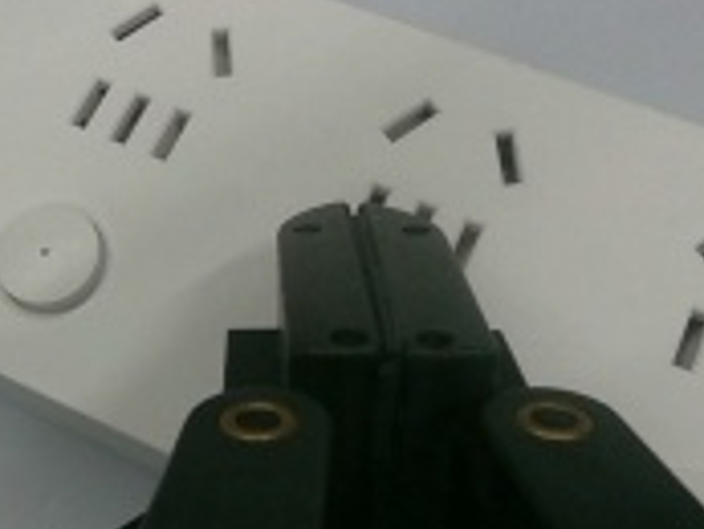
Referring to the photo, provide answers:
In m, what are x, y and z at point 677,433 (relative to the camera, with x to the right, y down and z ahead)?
(0.038, 0.020, 0.104)

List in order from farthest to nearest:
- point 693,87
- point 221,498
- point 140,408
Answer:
point 693,87, point 140,408, point 221,498

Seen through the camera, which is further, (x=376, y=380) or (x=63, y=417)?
(x=63, y=417)

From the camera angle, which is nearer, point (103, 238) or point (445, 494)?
point (445, 494)

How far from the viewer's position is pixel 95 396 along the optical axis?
10.6cm

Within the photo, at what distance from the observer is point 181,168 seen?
118 millimetres

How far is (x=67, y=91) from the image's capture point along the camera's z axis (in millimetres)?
124

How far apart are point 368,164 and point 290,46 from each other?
22 mm

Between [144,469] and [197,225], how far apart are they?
0.04 metres

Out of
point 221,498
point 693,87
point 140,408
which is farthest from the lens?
point 693,87

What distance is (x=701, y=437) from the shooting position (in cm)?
10.4

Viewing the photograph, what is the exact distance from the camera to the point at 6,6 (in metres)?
0.13

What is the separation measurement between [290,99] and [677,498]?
0.247 feet

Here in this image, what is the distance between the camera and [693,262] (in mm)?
112

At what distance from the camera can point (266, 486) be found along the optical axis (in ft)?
0.22

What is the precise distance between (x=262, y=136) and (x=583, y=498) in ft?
0.23

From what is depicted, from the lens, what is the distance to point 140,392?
0.349ft

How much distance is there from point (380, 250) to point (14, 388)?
0.178 feet

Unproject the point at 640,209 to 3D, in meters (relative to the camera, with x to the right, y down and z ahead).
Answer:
(0.036, -0.007, 0.115)

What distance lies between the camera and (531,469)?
7.1 cm

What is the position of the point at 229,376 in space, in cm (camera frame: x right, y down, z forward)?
(-1.3, 1.2, 9.1)

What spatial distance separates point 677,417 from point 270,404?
0.05m
